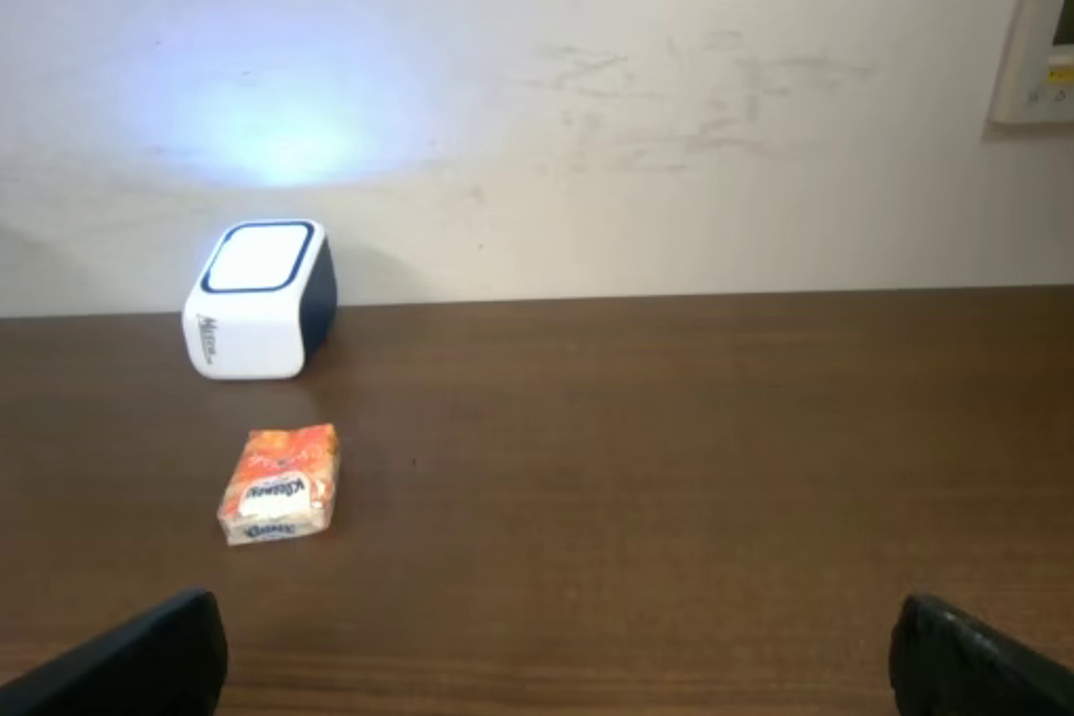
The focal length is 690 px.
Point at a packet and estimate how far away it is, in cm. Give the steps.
Position in the image: (281, 487)
Opposite edges: (228, 489), (335, 480)
Size in pixels = √((335 - 228)² + (489 - 480)²) = 107 px
Actual size ≈ 5.6 cm
Depth = focal length · actual size / size in pixels = 690 · 5.6 / 107 = 36.1 cm
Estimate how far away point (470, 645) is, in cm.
29.9
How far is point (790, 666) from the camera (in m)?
0.282
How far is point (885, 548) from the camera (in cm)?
33.8
